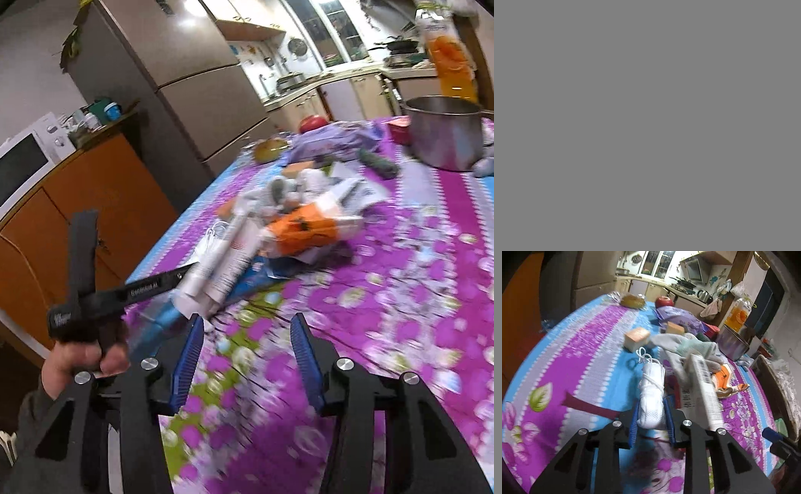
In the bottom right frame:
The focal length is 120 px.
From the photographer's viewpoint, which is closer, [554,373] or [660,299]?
[554,373]

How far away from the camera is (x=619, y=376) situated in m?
0.168

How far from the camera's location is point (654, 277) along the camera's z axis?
92.30 inches

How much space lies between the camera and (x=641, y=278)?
2.102m

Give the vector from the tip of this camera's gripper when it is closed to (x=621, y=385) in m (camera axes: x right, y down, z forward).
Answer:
(-0.044, -0.019, 0.028)

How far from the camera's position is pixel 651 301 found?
7.977 feet

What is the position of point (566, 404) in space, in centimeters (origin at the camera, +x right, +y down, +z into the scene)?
(-11.0, 3.9, 11.2)

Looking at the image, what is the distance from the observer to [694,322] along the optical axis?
1.087 feet

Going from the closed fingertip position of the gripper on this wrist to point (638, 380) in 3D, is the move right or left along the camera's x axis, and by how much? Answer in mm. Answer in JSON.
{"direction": "left", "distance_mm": 21}

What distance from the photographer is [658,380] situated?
0.418ft

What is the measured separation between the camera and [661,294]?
2075 mm

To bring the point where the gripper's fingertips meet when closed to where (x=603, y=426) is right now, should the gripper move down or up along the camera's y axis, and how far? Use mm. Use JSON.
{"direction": "down", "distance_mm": 25}

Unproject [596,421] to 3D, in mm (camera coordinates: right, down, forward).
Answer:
(-66, 55, 115)

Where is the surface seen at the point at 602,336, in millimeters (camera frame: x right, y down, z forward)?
(-105, -81, 216)

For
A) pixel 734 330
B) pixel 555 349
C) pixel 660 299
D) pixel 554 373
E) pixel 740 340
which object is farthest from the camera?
pixel 734 330

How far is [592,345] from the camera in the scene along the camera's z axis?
0.191 meters

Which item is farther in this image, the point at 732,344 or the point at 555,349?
the point at 732,344

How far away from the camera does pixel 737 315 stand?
37.7 cm

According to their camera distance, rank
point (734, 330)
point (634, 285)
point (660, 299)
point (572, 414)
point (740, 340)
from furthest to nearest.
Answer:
point (634, 285) → point (734, 330) → point (660, 299) → point (740, 340) → point (572, 414)

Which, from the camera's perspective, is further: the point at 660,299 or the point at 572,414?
the point at 660,299

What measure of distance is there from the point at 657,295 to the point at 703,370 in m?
2.896

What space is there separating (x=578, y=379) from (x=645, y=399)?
106 mm

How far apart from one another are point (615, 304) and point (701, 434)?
0.461 m

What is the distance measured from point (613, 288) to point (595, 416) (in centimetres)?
152.1

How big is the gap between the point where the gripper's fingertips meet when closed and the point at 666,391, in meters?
0.050

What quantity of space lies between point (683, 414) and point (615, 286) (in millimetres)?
1596
